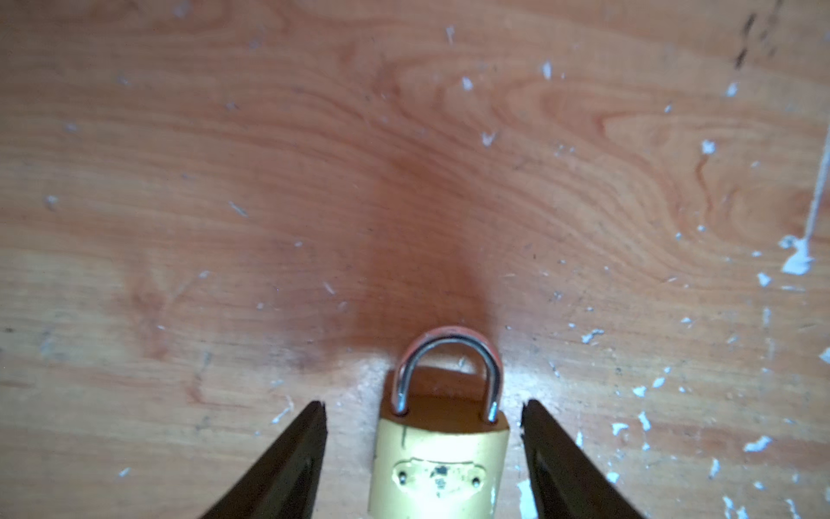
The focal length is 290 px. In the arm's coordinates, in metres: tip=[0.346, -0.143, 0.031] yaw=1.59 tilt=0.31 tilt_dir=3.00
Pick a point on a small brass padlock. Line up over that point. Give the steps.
Small brass padlock: at (439, 463)
Where the gripper would land: (416, 379)
Gap right in the picture: about 0.008 m
Gap up in the picture: about -0.018 m
Picture right, in the arm's axes = (cos(yaw), sin(yaw)) = (cos(1.59), sin(1.59)) = (-0.019, 1.000)
Picture up, in the arm's axes = (-sin(yaw), cos(yaw)) = (-1.000, -0.019)
Move = gap right * picture right + gap up * picture up = 0.008 * (-0.019, 1.000) + (-0.018) * (-1.000, -0.019) = (0.018, 0.008) m
Target = tip + move = (0.346, -0.143) + (0.018, 0.008) = (0.364, -0.135) m
Distance to move = sqrt(0.018^2 + 0.008^2) = 0.01970 m
Already lined up (within 0.02 m)? 0.01970 < 0.02, so yes
